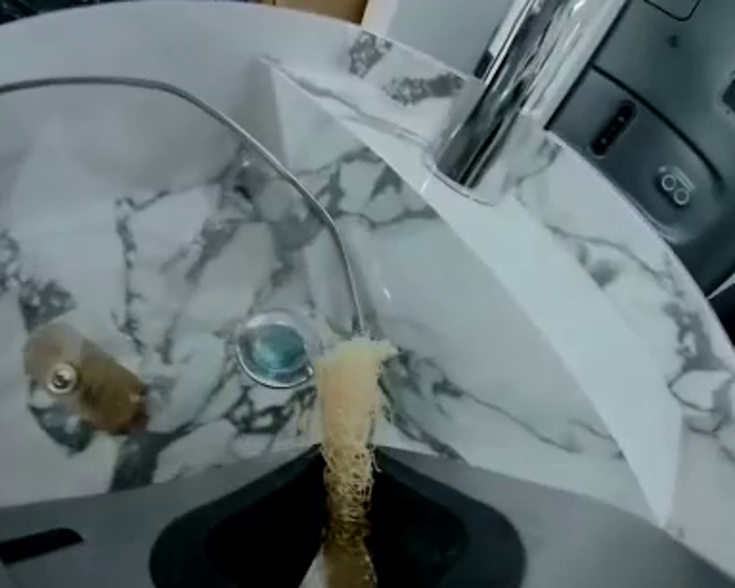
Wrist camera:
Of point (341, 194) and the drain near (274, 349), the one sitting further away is the drain near (274, 349).
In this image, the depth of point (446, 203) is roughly 12.3 centimetres.
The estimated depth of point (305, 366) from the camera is 19.2 centimetres.
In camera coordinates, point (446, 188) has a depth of 13.3 centimetres.
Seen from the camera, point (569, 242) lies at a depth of 14.6 centimetres.
